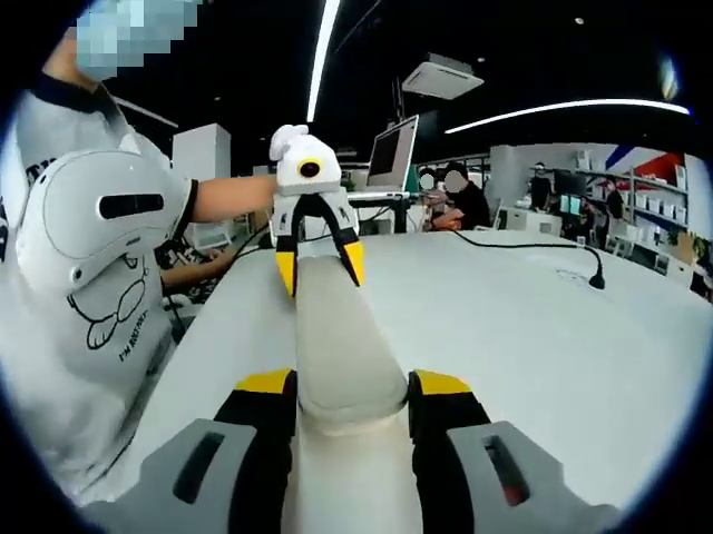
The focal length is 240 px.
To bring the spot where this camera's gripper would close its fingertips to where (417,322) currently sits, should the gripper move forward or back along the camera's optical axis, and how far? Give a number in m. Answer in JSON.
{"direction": "forward", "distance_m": 0.092}

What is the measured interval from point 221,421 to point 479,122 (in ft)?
17.303

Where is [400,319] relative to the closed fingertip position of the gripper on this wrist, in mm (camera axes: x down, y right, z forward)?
(-2, 35, 98)

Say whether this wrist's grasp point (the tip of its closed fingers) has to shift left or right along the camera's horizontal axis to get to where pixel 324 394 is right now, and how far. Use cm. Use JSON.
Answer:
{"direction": "left", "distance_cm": 2.5}

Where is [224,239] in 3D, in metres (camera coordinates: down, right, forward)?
(-0.333, -1.614, 2.614)

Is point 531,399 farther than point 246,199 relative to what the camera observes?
No

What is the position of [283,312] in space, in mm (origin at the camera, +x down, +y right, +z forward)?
(50, -77, 246)

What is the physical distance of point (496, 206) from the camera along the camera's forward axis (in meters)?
2.261

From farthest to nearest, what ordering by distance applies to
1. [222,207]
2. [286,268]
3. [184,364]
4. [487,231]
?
1. [487,231]
2. [222,207]
3. [286,268]
4. [184,364]

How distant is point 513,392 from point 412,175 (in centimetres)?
183.3

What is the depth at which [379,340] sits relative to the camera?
5.40 inches

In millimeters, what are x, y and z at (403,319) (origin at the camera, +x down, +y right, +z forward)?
(53, 50, 226)

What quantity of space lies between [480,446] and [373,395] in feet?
0.197

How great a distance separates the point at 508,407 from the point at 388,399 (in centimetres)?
8.7

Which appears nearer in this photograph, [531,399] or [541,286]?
[531,399]

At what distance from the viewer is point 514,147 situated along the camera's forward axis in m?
4.140

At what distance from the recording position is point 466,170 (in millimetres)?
2214

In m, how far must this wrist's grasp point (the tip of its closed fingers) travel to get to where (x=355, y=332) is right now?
0.025

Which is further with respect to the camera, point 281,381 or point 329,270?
point 329,270

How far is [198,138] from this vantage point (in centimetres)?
354.2

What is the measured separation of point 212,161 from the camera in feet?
12.445

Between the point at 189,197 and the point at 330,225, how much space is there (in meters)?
0.271

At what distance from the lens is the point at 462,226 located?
2.208 metres

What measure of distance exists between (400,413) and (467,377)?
5.9 cm

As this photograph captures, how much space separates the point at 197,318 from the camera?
22.2 centimetres

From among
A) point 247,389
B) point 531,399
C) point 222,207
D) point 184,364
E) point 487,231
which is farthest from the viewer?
point 487,231

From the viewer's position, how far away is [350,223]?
27.9 centimetres
